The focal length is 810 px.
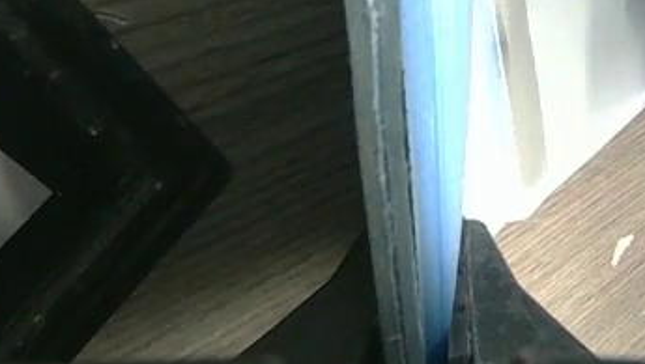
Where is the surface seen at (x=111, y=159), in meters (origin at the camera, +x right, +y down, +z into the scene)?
(-0.022, -0.003, 0.090)

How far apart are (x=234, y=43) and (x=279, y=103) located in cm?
1.3

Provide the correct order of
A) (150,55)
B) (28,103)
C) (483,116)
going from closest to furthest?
(28,103) < (150,55) < (483,116)

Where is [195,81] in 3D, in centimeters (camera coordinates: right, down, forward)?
(-1.7, -1.4, 11.7)

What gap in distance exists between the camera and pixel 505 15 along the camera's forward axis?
0.14 meters

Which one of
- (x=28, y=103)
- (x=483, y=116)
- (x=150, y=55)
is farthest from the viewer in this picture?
(x=483, y=116)

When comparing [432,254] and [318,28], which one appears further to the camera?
[318,28]

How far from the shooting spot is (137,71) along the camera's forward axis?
0.09 m

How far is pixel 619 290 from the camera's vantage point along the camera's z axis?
0.747 ft

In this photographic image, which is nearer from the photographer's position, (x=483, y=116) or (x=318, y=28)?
(x=318, y=28)

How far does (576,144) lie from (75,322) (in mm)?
112

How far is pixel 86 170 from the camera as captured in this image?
3.48 inches

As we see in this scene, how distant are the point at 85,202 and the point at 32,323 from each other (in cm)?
1.4

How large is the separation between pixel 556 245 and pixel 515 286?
0.10 m

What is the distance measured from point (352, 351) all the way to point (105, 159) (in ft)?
0.11

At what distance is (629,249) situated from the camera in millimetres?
222

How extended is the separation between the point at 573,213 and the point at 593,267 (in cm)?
2.6

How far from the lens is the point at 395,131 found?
87 millimetres

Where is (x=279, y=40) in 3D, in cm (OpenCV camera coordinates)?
(-0.6, -2.2, 12.3)

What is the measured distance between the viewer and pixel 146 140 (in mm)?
91

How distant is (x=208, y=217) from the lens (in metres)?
0.13

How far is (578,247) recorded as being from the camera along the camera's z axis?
20.3cm
